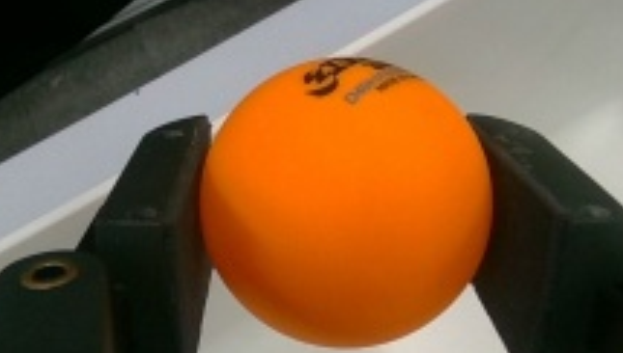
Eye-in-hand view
Figure out whether the spot at x=70, y=151 or the spot at x=157, y=224 is nearer the camera.
Answer: The spot at x=157, y=224.
the depth at the orange ball at x=340, y=215?
Answer: 80 mm.
Seen from the camera, which is farther off, the spot at x=601, y=105 or the spot at x=572, y=308?
Answer: The spot at x=601, y=105.
How much more depth does the spot at x=230, y=13 have than the spot at x=580, y=241?
Answer: 1155 mm.
How far off is the spot at x=572, y=308 from the orange ball at x=340, y=215?
Answer: 31 mm.
How far does the spot at x=586, y=287 lie from the point of view of this shot?
Answer: 78 mm.
Estimate how far the spot at x=586, y=287 lies from the spot at x=601, y=105 in the physical scene.
Answer: 167 mm.
